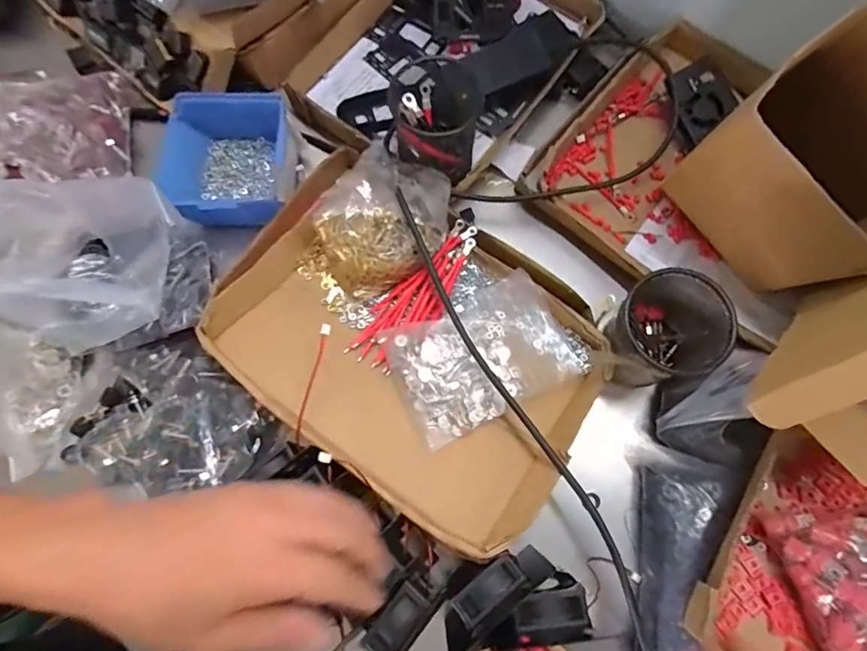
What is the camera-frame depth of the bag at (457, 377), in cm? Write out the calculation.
Edge pixels: (415, 422), (577, 338)
True size across the line of sight ≈ 16.7 cm
Size in the image = √((577 - 415)² + (422 - 338)²) = 182 px
Focal length ≈ 470 px
Distance from the camera = focal length × true size / size in the image = 470 × 16.7 / 182 = 43.1 cm
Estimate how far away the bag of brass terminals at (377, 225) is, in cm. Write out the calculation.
Edge pixels: (444, 174), (338, 284)
True size across the line of sight ≈ 15.0 cm
Size in the image = √((444 - 338)² + (284 - 174)²) = 153 px
Distance from the camera = focal length × true size / size in the image = 470 × 15.0 / 153 = 46.1 cm
